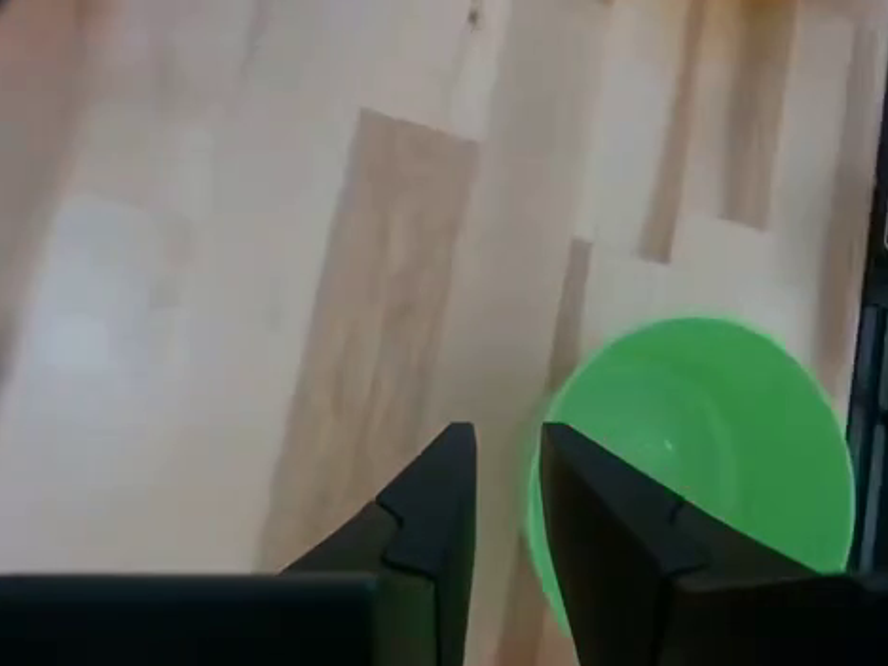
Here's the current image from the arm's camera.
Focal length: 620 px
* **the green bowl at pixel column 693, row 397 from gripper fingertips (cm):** 15.7
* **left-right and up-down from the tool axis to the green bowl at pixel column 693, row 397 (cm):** right by 8.3, then down by 4.6
